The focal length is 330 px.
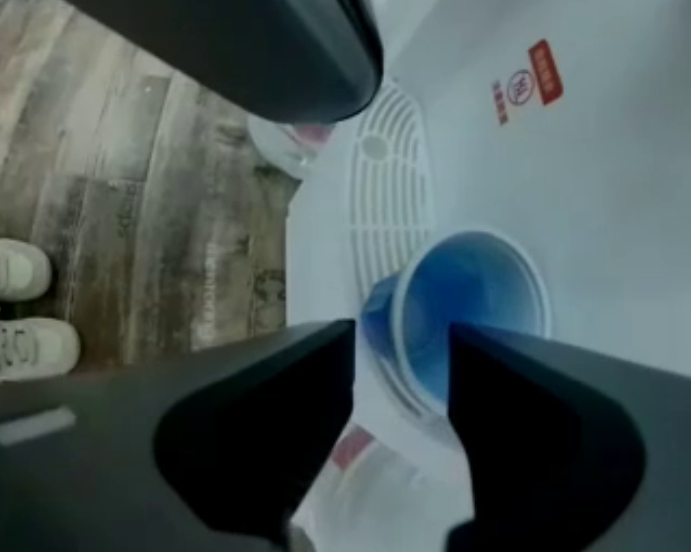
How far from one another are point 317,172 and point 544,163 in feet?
1.083

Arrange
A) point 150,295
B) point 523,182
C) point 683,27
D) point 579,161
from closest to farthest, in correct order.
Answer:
point 683,27
point 579,161
point 523,182
point 150,295

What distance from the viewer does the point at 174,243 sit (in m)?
0.560

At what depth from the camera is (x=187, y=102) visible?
0.576 metres

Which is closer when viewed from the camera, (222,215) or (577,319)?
(577,319)

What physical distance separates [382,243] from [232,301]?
45.2 cm

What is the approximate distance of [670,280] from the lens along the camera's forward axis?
0.079 metres

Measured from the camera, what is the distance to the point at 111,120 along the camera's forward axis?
52.5cm

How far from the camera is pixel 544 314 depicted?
0.124m

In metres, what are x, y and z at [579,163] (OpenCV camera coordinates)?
(0.094, -0.040, 0.105)

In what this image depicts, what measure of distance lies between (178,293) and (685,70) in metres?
0.648

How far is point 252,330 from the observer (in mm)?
597

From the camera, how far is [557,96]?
0.108 meters

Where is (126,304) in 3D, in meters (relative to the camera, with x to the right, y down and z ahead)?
(-0.367, 0.066, 0.530)

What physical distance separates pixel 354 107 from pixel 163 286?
586 millimetres

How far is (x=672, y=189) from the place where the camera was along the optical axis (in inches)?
2.88

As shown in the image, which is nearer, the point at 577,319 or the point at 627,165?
the point at 627,165
